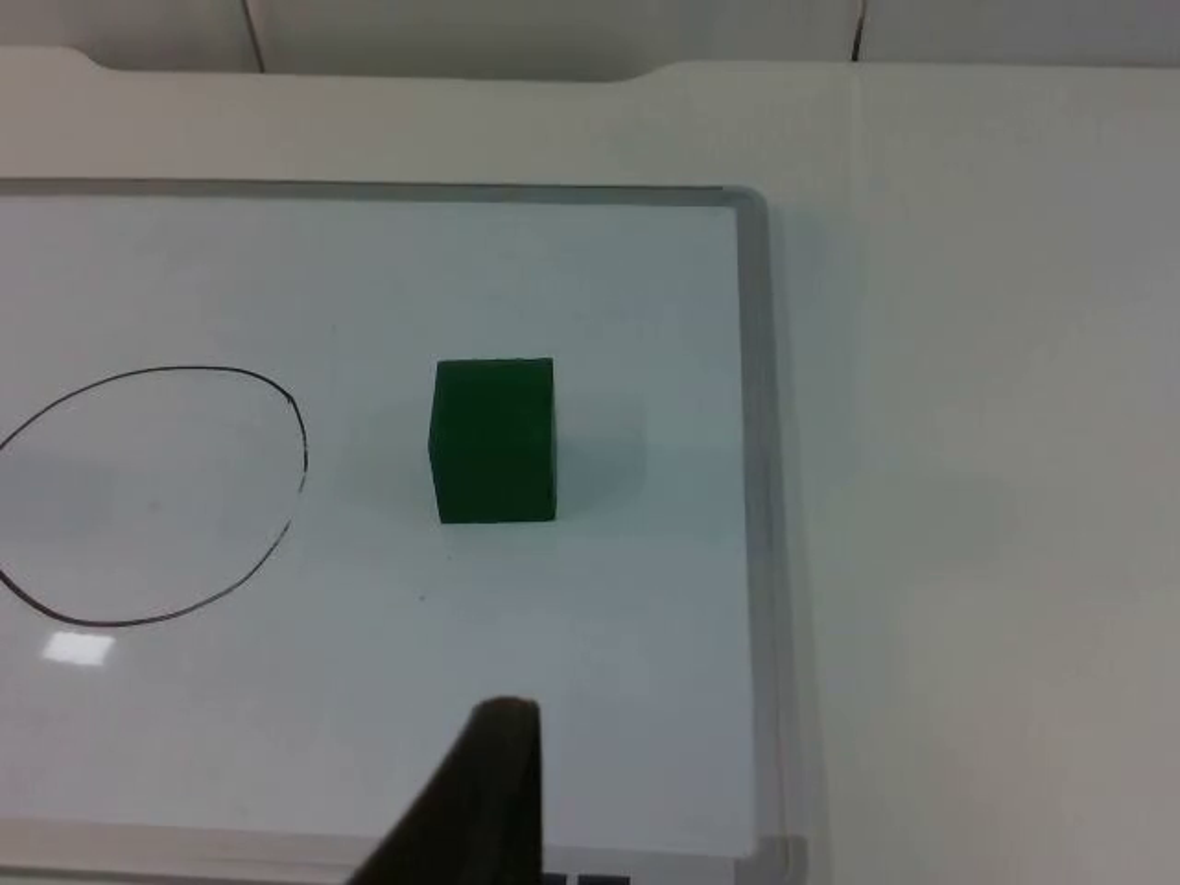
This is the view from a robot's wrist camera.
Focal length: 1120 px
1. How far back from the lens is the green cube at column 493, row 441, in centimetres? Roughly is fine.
Close to 43 centimetres.
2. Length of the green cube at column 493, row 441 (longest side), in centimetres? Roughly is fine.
About 7 centimetres.
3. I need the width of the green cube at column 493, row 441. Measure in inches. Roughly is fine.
The green cube at column 493, row 441: about 2 inches.
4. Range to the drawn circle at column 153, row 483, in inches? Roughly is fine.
The drawn circle at column 153, row 483 sits about 19 inches away.
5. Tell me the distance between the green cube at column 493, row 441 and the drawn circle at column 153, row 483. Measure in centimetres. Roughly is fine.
That's roughly 16 centimetres.
